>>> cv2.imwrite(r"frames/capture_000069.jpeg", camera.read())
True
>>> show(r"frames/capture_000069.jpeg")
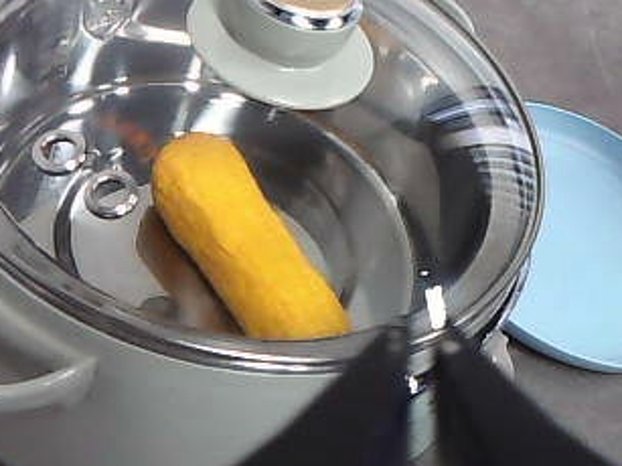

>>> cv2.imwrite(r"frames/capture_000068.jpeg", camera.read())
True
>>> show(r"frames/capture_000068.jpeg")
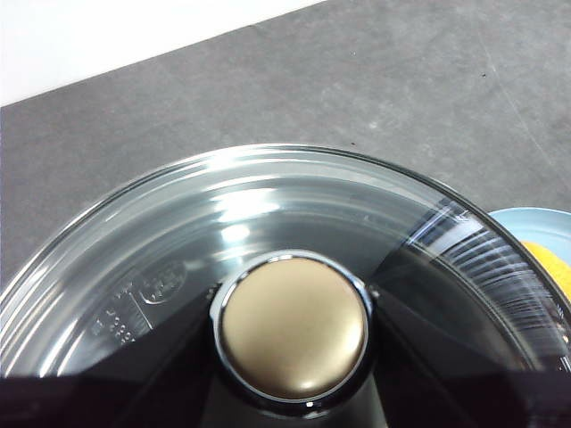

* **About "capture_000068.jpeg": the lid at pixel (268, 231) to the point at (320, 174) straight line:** 3.3 cm
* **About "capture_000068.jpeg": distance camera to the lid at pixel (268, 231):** 17.0 cm
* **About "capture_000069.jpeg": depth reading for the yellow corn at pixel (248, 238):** 37.9 cm
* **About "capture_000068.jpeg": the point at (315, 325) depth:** 9.6 cm
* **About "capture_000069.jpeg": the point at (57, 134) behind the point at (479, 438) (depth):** 31.5 cm
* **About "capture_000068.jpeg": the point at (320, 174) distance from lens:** 17.3 cm
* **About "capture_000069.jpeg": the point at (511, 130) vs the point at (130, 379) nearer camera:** The point at (130, 379)
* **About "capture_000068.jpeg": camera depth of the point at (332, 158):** 17.6 cm
